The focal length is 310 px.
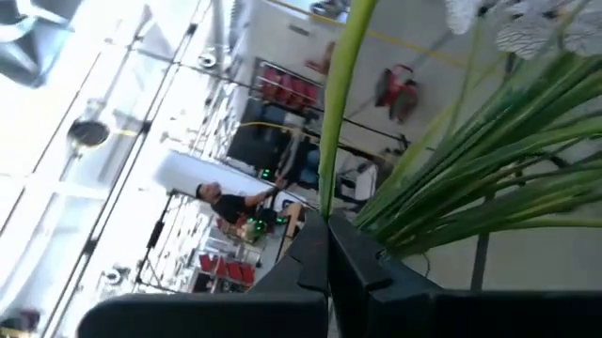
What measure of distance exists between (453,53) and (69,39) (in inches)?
132.57

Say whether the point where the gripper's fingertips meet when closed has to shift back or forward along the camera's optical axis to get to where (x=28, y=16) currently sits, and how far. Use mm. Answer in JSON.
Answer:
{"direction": "forward", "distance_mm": 2046}

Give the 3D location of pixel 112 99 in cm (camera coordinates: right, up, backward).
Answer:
(-181.3, 69.4, -287.2)

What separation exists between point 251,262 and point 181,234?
0.804 metres

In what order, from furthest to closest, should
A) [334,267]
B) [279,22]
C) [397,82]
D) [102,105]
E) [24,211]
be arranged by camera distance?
[279,22] > [397,82] > [102,105] > [24,211] > [334,267]

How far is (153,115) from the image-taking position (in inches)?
124.11

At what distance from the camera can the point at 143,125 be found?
3108 millimetres

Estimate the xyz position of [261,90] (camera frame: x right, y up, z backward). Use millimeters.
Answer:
(-427, 842, -3149)

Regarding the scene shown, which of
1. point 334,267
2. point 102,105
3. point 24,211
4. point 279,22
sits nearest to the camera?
point 334,267

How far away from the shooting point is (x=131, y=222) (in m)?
2.972

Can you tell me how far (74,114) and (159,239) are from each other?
136.8 centimetres

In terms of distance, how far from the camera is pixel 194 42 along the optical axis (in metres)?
3.417

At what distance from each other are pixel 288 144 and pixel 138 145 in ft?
4.935

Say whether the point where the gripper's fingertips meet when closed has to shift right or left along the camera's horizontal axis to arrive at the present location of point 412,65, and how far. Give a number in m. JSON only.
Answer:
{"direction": "right", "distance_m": 1.171}

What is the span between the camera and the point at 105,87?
2802 millimetres

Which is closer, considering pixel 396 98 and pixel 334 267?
pixel 334 267

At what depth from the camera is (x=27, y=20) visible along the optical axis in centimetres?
215.3

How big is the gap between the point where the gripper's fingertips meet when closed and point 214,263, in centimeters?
293.5

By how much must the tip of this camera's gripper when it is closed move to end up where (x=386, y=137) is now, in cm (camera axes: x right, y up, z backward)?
(90.9, 40.3, -328.0)

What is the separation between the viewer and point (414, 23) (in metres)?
3.449

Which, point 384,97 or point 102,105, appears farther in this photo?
point 384,97

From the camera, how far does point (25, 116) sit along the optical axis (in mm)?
2357

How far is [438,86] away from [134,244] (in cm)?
330.2

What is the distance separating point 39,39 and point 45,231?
1.573m

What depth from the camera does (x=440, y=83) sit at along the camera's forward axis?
9.407ft

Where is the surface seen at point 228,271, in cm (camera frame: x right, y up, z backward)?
(-68.3, -90.8, -276.5)

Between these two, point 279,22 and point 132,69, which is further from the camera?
point 279,22
